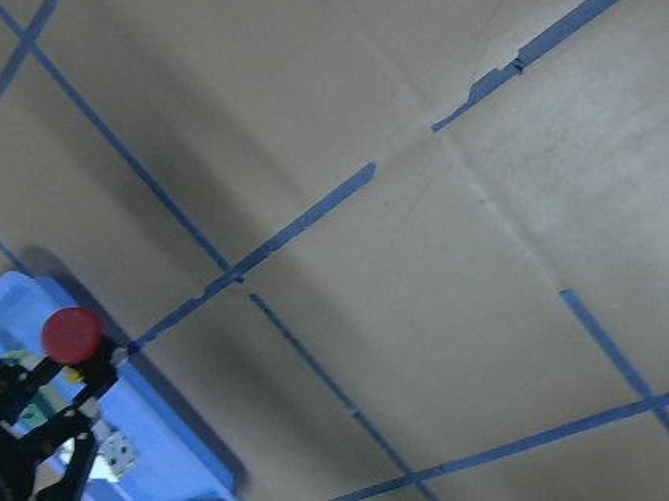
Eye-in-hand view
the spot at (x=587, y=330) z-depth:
47.8 cm
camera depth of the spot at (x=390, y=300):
54.9 cm
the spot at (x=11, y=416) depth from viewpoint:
54.4 cm
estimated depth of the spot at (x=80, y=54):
57.0 cm
